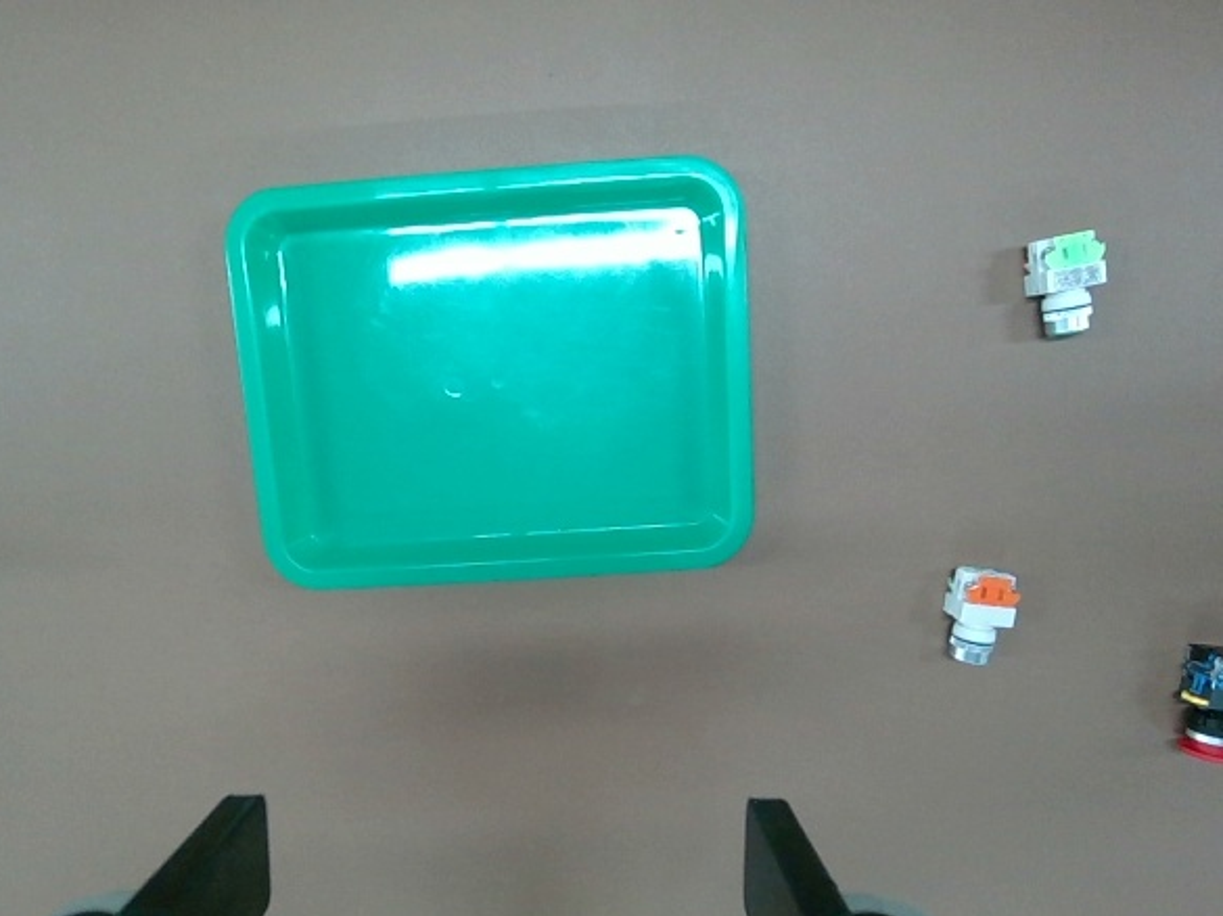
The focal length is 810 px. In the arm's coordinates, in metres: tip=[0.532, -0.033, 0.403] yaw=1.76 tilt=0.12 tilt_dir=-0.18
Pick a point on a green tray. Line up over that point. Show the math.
Green tray: pixel (496, 360)
Where the gripper would land: (570, 483)
Offset right in the image ≈ -0.049 m
Offset up in the image ≈ 0.085 m
Image right, in the arm's axes = (cos(yaw), sin(yaw)) = (cos(1.76), sin(1.76)) = (-0.188, 0.982)
Image up, in the arm's axes = (-sin(yaw), cos(yaw)) = (-0.982, -0.188)
Move = offset right * image right + offset up * image up = -0.049 * (-0.188, 0.982) + 0.085 * (-0.982, -0.188) = (-0.074, -0.064) m
Goal = tip + move = (0.532, -0.033) + (-0.074, -0.064) = (0.458, -0.097) m
Distance to move = sqrt((-0.074)^2 + (-0.064)^2) = 0.098 m
Lined up already (within 0.02 m)? 0.098 >= 0.02, so no
